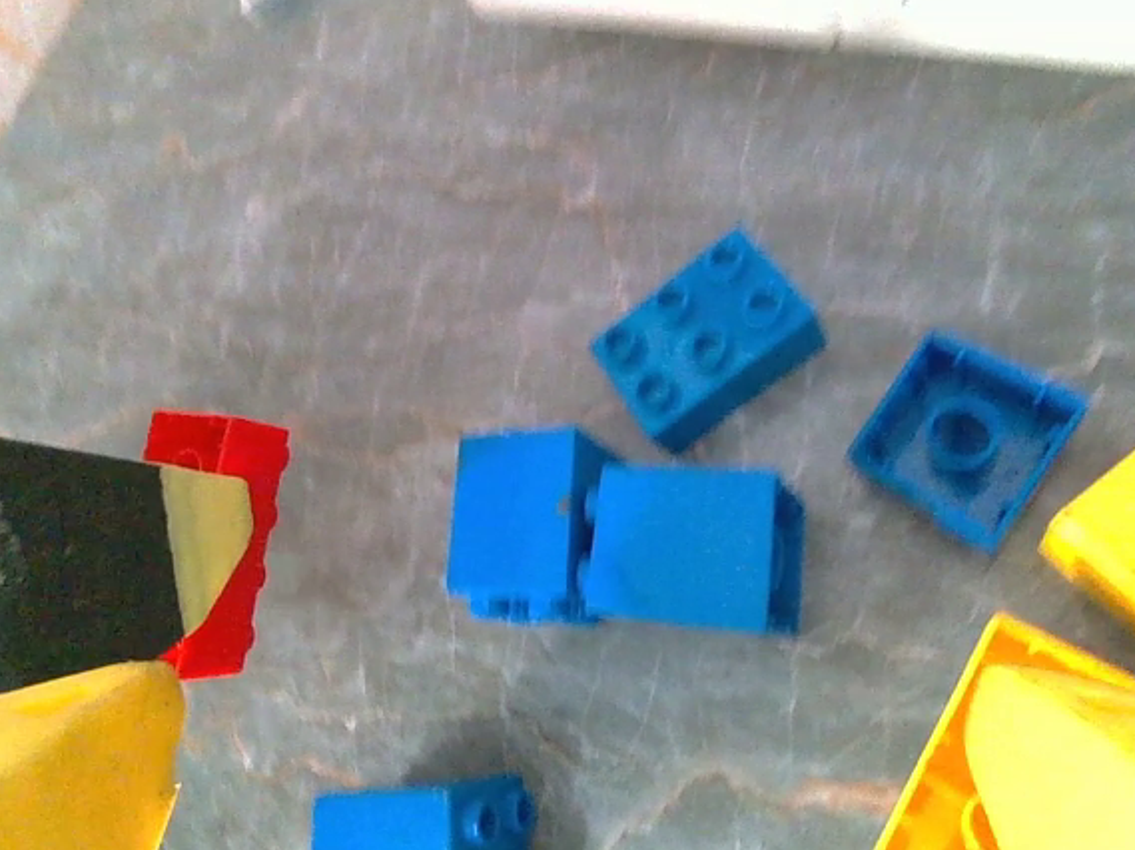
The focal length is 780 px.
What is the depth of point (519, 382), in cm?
22.8
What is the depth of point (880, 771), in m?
0.158
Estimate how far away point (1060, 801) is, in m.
0.077
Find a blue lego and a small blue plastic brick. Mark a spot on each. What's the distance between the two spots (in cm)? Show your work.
Blue lego: at (449, 839), depth ≈ 16.1 cm
Small blue plastic brick: at (968, 429), depth ≈ 15.4 cm
Difference across the image ≈ 13.5 cm
Depth difference = 16.1 − 15.4 = 0.7 cm
Distance = √(difference across the image² + depth difference²) = √(13.5² + 0.7²) = 13.5 cm
